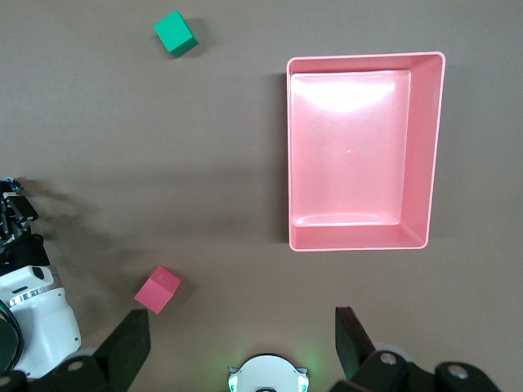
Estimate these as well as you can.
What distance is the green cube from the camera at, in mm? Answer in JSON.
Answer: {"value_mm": 522}
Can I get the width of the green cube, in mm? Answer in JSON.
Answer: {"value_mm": 50}
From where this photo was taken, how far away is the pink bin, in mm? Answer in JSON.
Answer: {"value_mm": 593}
